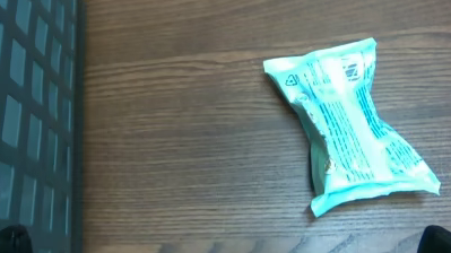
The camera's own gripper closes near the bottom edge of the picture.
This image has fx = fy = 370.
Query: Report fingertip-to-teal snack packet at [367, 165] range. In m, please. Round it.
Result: 0.17 meters
